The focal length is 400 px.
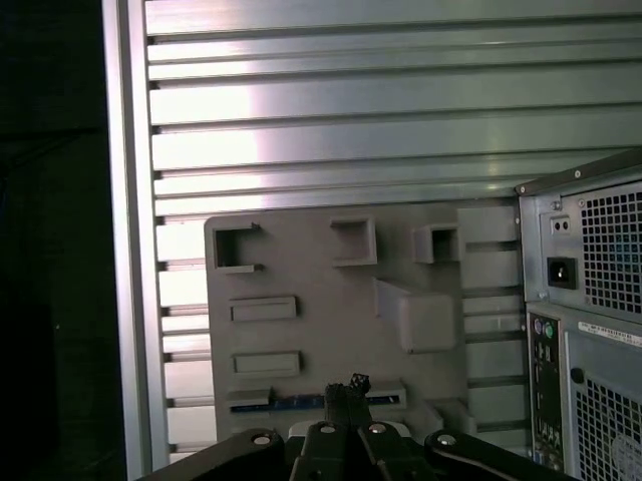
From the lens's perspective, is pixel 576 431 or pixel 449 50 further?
pixel 449 50

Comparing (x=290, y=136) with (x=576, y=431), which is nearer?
(x=576, y=431)

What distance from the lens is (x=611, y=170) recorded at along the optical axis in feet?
0.767

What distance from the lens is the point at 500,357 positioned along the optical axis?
349 mm

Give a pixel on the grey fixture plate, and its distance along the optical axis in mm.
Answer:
(321, 271), 340 mm

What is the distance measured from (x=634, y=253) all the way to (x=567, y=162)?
143 millimetres

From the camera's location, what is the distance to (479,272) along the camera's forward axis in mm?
349

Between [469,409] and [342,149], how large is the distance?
0.833 ft

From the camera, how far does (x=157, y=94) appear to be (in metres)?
0.347

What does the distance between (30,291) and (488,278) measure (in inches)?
50.24

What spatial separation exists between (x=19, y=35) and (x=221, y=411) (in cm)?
138.6

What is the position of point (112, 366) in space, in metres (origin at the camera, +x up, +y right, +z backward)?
(-0.349, -0.599, -1.142)

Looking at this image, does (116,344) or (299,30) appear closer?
(299,30)

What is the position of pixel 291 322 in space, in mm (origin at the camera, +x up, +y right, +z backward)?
(-65, -24, -338)

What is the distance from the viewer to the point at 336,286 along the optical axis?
1.114ft

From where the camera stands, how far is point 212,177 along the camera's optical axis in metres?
0.347

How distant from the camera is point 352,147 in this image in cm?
34.8

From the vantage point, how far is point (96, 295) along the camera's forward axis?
1.145 m
